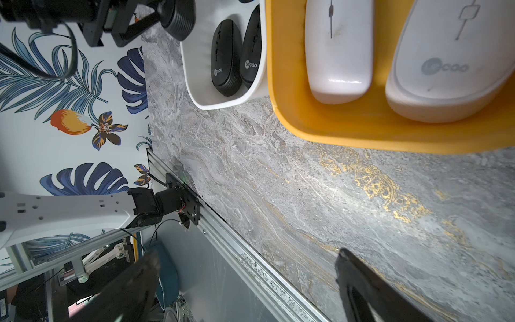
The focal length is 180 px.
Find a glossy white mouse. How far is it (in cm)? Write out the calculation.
Pixel: (338, 28)
Endpoints: (305, 52), (372, 52)
Size in pixels = 372 - 305 = 67 px
Real size ~ 5.4 cm
Distance from the camera = focal length * real size / size in pixels = 180 * 5.4 / 67 = 14.5 cm
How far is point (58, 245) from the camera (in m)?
0.606
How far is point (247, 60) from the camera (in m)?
0.215
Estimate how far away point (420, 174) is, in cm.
15.2
